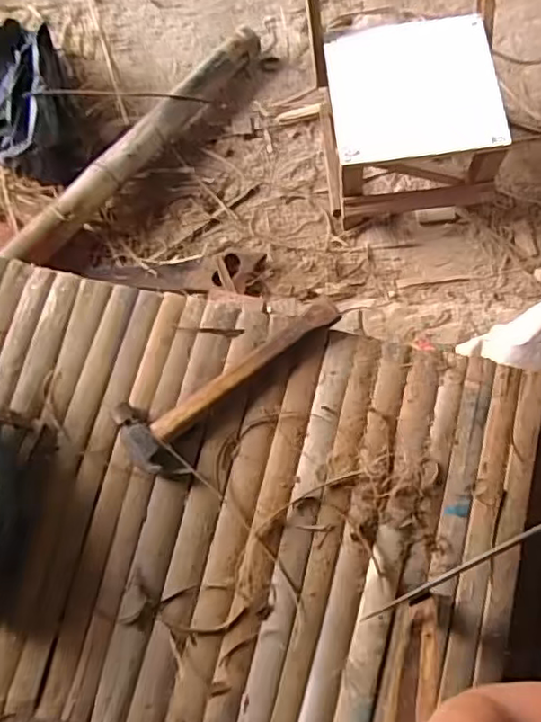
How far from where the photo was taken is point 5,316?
65.8 centimetres

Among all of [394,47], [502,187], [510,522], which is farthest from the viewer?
[502,187]

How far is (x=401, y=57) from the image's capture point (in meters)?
1.04

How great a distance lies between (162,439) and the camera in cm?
59.3

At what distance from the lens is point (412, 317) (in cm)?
111.2

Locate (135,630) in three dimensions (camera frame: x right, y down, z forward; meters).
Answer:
(-0.120, 0.245, 0.575)

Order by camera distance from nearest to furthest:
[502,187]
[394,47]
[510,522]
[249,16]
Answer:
[510,522]
[394,47]
[502,187]
[249,16]

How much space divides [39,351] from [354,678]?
0.44 metres

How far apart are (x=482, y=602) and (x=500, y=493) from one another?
10.3cm

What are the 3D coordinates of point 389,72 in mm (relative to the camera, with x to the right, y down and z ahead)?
(211, -505, 1041)

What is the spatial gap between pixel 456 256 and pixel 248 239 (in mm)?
407

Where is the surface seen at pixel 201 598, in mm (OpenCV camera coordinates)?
(-61, 218, 575)

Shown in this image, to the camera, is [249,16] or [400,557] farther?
[249,16]

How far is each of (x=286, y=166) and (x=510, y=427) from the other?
0.82 metres

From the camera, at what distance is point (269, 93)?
1.26 m

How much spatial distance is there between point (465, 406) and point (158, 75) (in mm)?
1051

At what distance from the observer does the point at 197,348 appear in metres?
0.63

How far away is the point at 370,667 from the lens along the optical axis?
1.812ft

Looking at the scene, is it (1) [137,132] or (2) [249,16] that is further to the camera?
(2) [249,16]

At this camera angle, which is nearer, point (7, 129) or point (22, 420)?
point (22, 420)

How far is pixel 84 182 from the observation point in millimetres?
1142

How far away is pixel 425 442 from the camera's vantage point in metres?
0.60

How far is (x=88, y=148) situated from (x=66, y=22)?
13.92 inches
